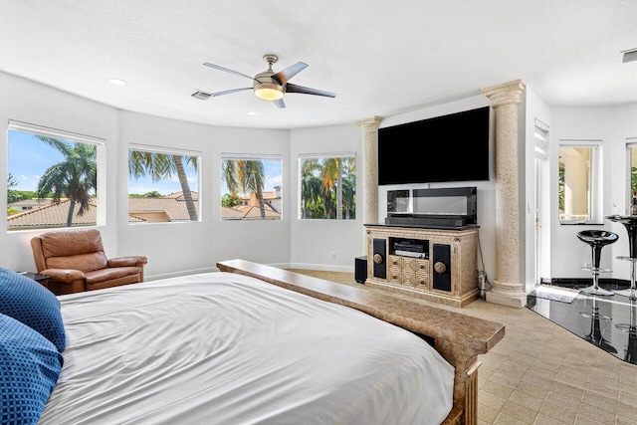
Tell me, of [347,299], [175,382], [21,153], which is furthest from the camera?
[21,153]

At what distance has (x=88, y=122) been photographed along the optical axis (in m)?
4.31

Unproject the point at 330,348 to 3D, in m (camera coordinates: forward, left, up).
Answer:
(1.07, -0.04, -0.44)

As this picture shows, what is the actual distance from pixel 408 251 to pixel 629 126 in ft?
12.0

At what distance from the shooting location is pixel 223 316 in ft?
4.66

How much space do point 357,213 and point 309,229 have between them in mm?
960

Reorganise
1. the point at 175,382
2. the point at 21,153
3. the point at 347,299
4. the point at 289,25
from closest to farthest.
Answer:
the point at 175,382 → the point at 347,299 → the point at 289,25 → the point at 21,153

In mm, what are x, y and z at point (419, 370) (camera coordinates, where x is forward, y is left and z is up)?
(1082, -333, -522)

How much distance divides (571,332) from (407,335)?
2731mm

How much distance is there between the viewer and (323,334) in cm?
118

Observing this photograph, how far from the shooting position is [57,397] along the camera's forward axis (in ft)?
2.81

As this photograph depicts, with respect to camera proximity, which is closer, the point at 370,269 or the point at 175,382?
the point at 175,382

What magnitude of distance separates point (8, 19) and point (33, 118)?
5.23 ft

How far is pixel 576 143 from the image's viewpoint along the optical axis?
4.84 meters

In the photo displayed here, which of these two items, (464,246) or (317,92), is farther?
(464,246)

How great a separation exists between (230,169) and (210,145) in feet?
1.73

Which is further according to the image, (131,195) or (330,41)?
(131,195)

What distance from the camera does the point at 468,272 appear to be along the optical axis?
13.1 ft

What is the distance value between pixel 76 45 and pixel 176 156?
2.70 meters

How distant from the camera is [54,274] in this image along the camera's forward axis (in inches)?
130

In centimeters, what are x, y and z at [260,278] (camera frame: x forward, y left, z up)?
(225, 40, -45)

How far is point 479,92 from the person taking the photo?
13.2 feet

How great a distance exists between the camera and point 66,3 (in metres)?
2.26
